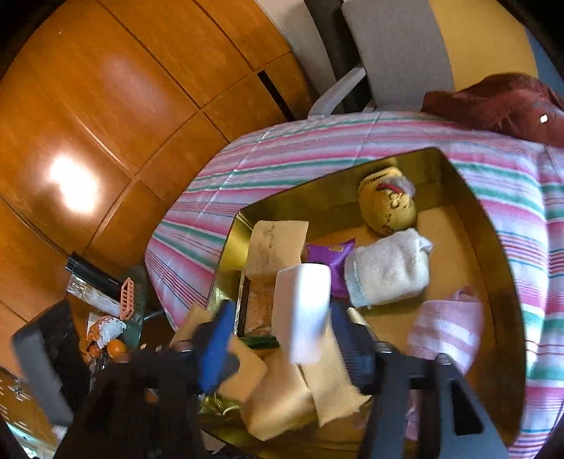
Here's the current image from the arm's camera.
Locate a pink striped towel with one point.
x=448, y=328
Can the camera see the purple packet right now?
yes
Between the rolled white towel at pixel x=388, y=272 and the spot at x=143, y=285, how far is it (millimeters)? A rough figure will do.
554mm
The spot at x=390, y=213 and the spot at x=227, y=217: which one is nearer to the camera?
the spot at x=390, y=213
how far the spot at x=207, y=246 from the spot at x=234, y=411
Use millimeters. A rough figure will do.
289mm
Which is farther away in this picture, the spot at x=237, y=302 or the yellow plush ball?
the spot at x=237, y=302
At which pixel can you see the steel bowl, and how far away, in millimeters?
I don't see the steel bowl anywhere in the frame.
